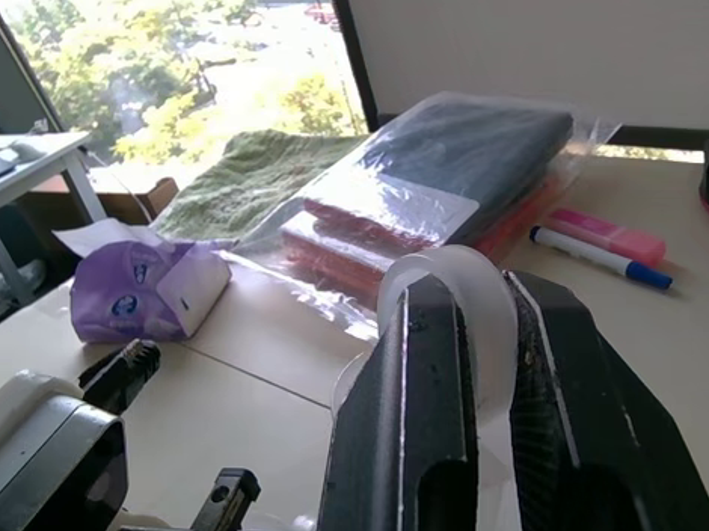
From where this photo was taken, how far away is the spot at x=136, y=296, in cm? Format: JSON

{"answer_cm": 54.1}

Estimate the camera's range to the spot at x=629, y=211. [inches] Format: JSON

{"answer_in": 19.8}

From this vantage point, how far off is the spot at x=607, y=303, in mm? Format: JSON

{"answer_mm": 424}

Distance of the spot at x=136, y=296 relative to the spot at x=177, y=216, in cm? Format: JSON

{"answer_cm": 24.0}

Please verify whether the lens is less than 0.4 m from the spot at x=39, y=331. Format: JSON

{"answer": false}

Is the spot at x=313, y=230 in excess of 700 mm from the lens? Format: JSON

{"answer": false}

